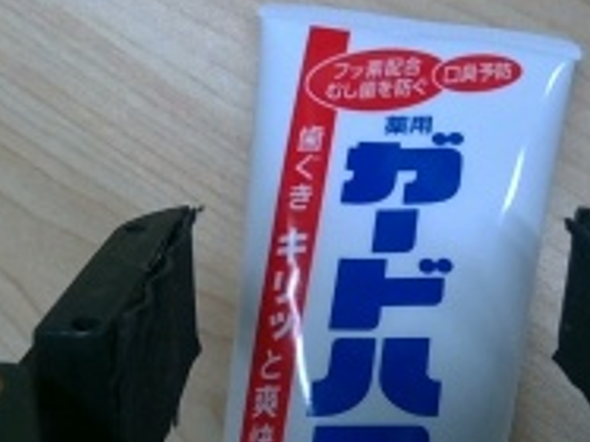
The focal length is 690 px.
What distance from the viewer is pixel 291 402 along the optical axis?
0.343 feet

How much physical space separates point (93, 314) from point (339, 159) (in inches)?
2.23

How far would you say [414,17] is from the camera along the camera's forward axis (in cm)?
13.7

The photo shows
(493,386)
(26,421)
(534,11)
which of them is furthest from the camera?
(534,11)

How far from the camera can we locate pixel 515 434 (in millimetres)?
126

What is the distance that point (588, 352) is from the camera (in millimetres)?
91

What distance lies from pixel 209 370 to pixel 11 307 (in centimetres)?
4.2

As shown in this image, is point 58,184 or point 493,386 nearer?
point 493,386

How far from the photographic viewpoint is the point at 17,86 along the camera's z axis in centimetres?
14.4

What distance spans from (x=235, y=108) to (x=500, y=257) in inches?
2.38

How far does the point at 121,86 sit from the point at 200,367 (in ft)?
0.19

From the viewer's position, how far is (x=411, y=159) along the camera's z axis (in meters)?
0.12

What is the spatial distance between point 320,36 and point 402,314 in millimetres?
54

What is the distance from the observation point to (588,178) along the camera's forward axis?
0.13 metres

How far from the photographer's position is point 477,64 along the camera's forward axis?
12.2 cm

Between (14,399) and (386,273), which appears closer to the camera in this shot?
(14,399)

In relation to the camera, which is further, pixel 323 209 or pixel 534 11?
pixel 534 11

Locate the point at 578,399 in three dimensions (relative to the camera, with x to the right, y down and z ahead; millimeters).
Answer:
(53, 33, 126)

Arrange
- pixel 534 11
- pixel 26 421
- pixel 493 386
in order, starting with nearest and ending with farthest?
pixel 26 421, pixel 493 386, pixel 534 11

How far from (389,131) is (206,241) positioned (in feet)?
0.14

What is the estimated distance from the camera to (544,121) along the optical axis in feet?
0.40

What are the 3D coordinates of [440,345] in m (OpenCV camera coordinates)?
(0.023, 0.019, 0.106)

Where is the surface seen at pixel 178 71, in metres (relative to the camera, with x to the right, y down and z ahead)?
(-0.024, -0.031, 0.141)
